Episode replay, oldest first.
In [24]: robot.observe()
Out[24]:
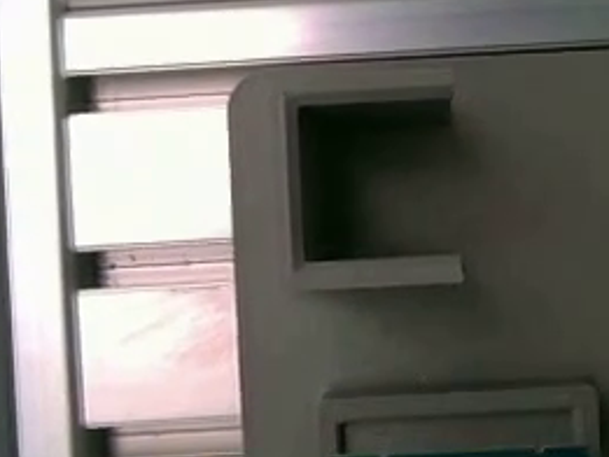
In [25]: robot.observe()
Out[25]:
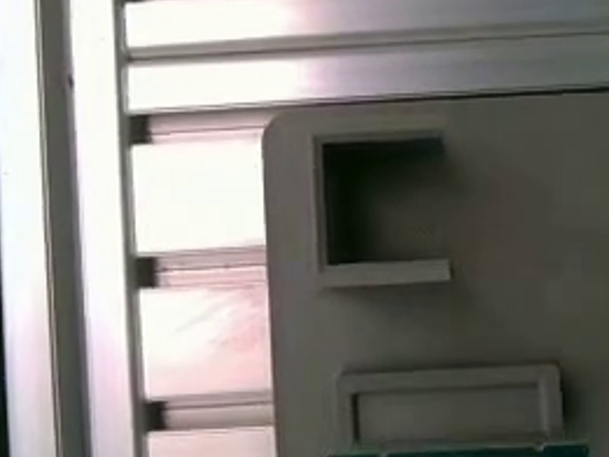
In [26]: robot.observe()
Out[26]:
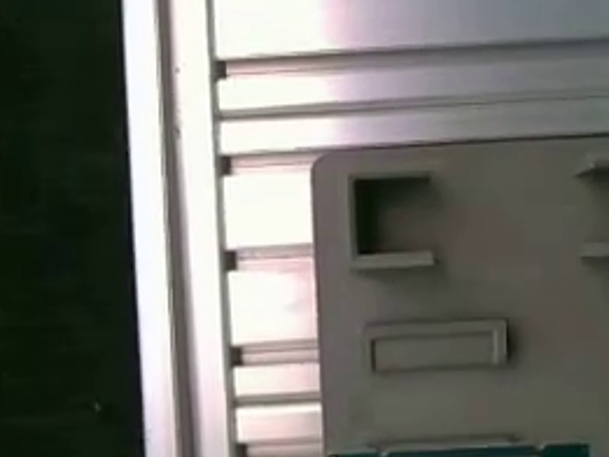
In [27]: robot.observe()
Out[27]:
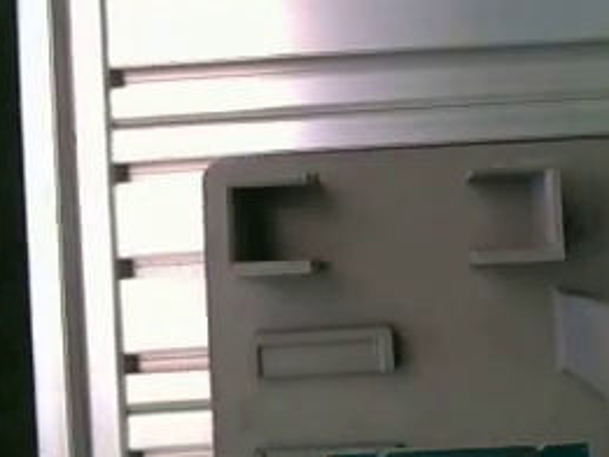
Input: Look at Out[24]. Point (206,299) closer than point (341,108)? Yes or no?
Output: No.
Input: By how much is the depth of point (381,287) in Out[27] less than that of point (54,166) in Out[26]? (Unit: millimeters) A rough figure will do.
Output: 887 mm.
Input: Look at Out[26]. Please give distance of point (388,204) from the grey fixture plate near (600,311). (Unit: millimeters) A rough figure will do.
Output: 97 mm.
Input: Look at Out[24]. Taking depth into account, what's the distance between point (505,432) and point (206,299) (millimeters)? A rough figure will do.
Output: 73 mm.
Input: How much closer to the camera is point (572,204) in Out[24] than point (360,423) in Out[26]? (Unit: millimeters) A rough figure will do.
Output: 178 mm.
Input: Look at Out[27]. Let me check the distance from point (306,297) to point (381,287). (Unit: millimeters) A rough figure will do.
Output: 31 mm.
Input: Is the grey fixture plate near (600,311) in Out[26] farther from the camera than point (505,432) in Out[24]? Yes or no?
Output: Yes.
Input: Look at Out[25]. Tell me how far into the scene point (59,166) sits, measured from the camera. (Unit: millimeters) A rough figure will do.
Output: 269 mm.
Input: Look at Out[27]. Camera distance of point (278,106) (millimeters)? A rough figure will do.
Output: 392 mm.
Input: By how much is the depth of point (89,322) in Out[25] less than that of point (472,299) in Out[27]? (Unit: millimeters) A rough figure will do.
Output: 109 mm.
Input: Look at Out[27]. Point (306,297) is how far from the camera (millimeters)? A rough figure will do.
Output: 383 mm.
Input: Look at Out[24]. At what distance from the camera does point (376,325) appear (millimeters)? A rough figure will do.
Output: 204 mm.
